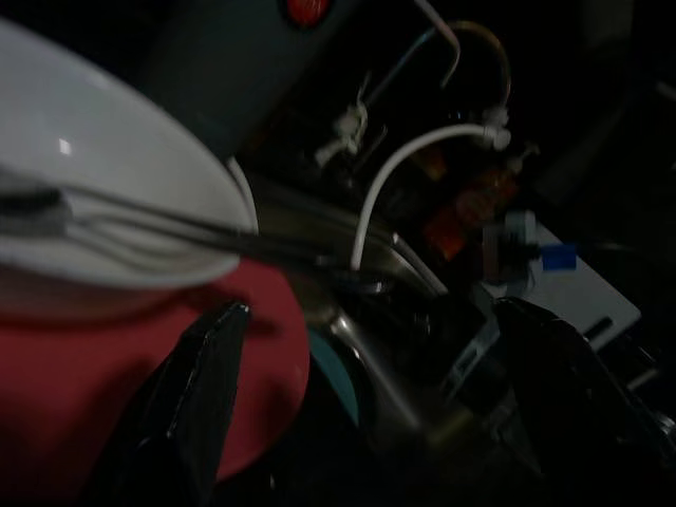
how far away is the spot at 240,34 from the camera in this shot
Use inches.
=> 12.9 in.
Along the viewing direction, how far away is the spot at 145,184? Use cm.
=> 21.2 cm.
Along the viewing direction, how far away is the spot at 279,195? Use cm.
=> 51.3 cm.
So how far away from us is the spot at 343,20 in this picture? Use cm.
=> 37.2 cm.
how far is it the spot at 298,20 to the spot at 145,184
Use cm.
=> 20.4 cm.
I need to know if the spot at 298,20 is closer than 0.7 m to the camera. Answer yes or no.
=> Yes.
